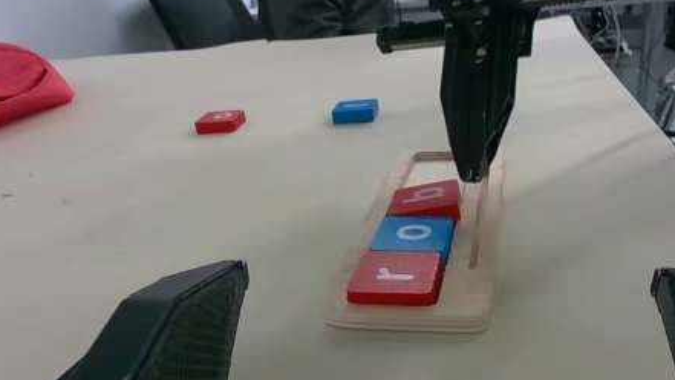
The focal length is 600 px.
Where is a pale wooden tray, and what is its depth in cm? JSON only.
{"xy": [464, 305], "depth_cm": 19.6}
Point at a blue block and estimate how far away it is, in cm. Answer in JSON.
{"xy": [400, 233], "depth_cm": 22.5}
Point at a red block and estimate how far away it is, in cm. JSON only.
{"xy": [397, 279], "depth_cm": 20.2}
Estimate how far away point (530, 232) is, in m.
0.242
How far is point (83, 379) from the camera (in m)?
0.063
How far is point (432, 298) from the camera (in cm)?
19.5
